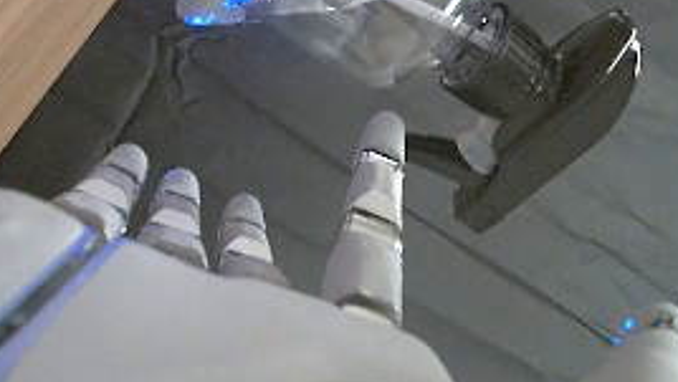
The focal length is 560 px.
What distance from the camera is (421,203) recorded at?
2.250ft

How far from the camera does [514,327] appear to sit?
0.715 m

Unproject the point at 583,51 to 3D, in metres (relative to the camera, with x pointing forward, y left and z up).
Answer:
(0.193, -0.083, 0.044)

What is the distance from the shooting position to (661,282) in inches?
31.27

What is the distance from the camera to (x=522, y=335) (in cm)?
71.7

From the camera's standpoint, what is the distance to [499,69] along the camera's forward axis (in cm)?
19.0

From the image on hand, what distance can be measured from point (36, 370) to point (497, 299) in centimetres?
69.9

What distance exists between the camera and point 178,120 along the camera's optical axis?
0.600 metres

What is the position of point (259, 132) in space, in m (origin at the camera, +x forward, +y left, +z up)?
(0.629, 0.092, 0.062)

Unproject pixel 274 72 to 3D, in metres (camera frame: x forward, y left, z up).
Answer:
(0.642, 0.076, 0.128)

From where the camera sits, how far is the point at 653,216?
801 mm

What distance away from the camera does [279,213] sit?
62.8 centimetres

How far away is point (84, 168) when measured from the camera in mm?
560
